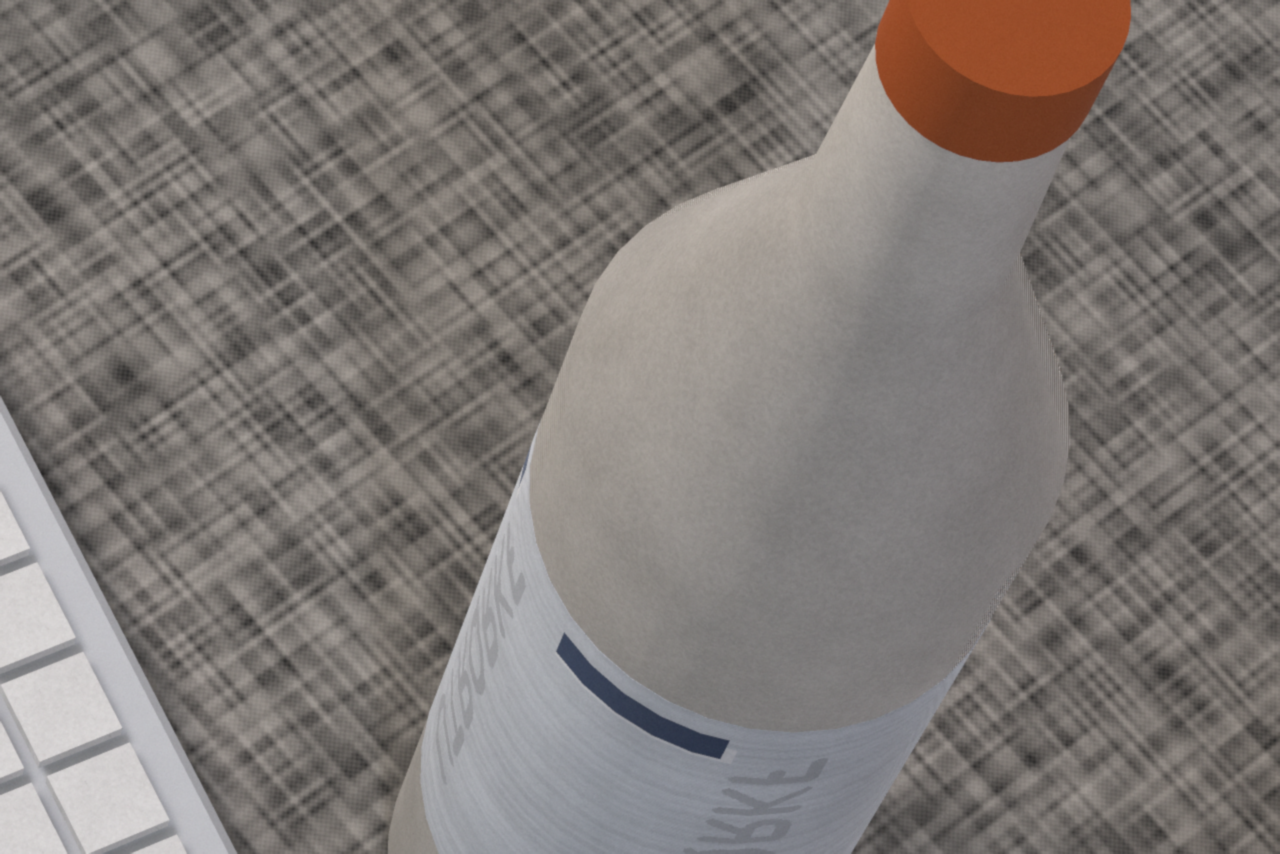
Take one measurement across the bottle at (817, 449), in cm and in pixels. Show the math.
Physical span ≈ 7.5 cm
Edge pixels: (567, 354), (1040, 534)
Apparent span = √((1040 - 567)² + (534 - 354)²) = 506 px
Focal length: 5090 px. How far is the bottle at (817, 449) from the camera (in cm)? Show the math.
Distance from the camera = focal length · physical span / apparent span = 5090 · 7.5 / 506 = 75.4 cm
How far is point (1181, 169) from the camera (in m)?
1.010
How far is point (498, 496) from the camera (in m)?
0.948
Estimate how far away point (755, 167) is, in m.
0.992
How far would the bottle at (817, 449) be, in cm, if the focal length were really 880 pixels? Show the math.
Distance from the camera = focal length · physical span / apparent span = 880 · 7.5 / 506 = 13.0 cm
